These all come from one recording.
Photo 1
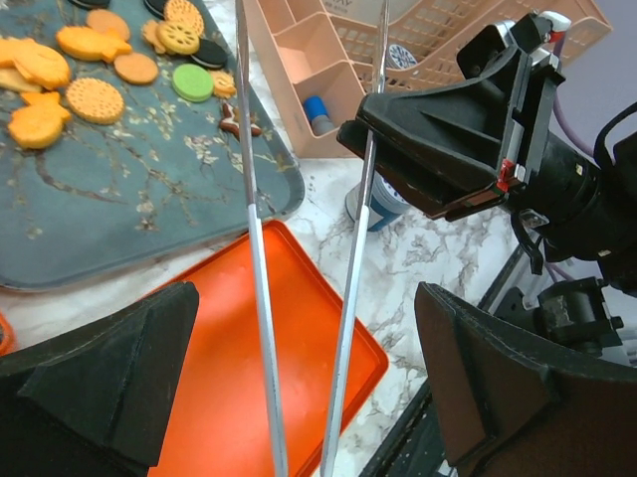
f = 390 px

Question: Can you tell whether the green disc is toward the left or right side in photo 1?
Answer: left

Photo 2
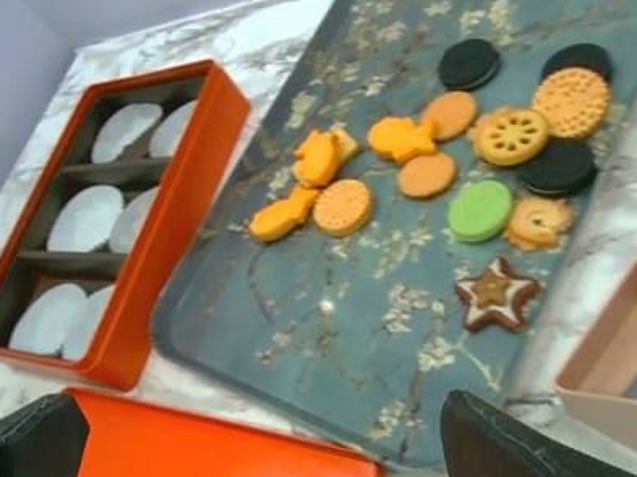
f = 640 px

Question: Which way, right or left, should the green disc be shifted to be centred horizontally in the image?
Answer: left

